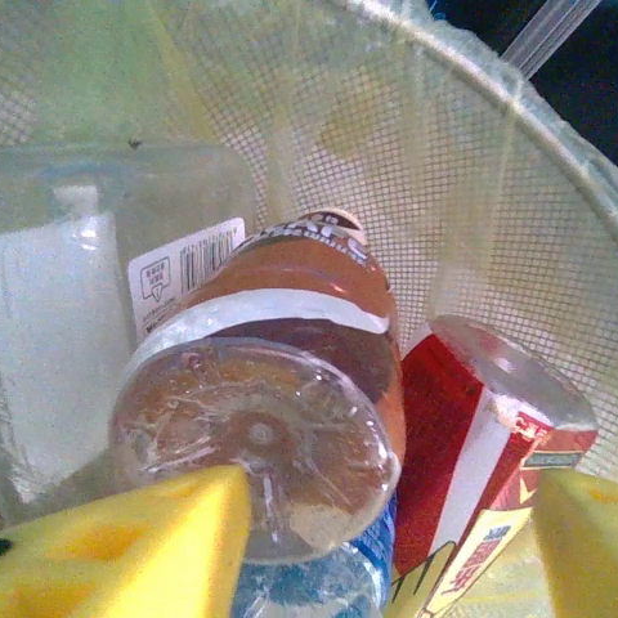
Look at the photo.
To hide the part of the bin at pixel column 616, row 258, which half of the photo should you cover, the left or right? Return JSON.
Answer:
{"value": "right"}
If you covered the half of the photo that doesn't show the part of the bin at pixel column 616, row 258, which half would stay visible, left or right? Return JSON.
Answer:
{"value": "right"}
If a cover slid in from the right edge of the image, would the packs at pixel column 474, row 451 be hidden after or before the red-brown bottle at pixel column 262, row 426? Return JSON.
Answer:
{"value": "before"}
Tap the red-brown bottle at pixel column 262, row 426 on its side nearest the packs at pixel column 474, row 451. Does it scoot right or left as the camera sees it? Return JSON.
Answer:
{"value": "left"}
